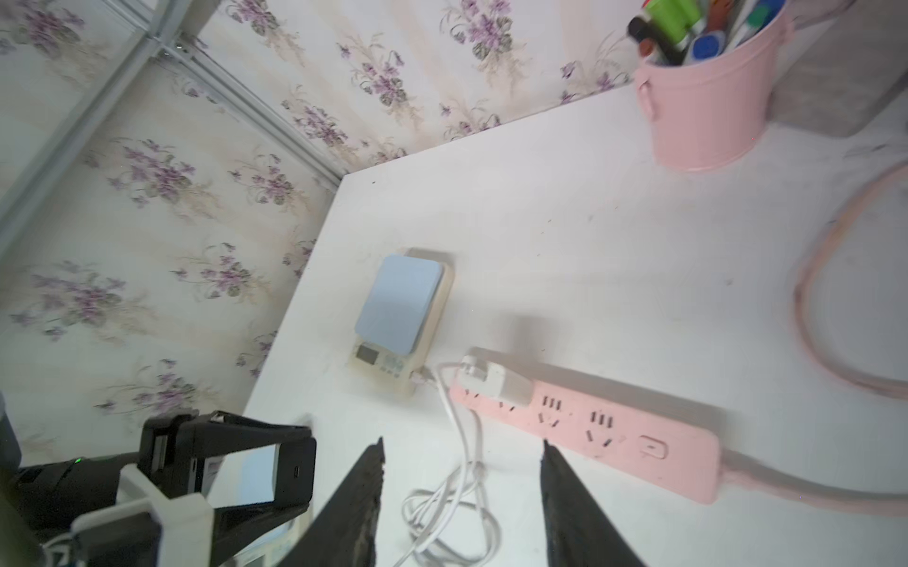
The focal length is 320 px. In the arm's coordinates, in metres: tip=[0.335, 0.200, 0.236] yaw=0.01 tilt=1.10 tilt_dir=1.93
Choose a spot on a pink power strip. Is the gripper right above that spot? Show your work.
Pink power strip: at (660, 450)
Going straight down, the gripper lands at: (618, 475)
Error right in the picture ≈ 0.037 m
Error up in the picture ≈ 0.015 m
Picture right, in the arm's axes = (cos(yaw), sin(yaw)) = (cos(0.01), sin(0.01)) = (1.000, 0.010)
Picture up, in the arm's axes = (-sin(yaw), cos(yaw)) = (-0.010, 1.000)
Move = error right × picture right + error up × picture up = 0.037 × (1.000, 0.010) + 0.015 × (-0.010, 1.000) = (0.037, 0.015) m
Target = tip + move = (0.335, 0.200) + (0.037, 0.015) = (0.372, 0.215) m
Length of the move = √(0.037² + 0.015²) = 0.040 m
Lined up (within 0.02 m)? 0.040 ≥ 0.02, so no
